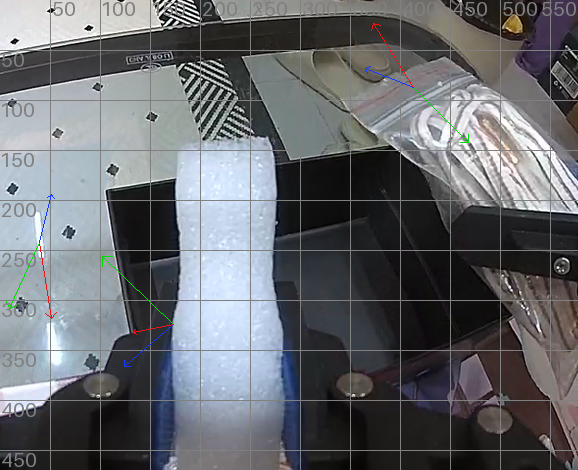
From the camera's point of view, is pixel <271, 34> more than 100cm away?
no

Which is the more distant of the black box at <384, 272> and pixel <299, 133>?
pixel <299, 133>

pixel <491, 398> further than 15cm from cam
yes

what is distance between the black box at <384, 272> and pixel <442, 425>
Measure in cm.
22.2cm

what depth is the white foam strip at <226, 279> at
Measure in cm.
10.0cm

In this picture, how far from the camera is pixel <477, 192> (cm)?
13.4cm

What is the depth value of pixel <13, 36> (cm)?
91.4cm

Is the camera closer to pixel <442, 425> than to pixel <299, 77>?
yes

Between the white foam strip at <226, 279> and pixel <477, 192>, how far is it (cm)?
8.3cm

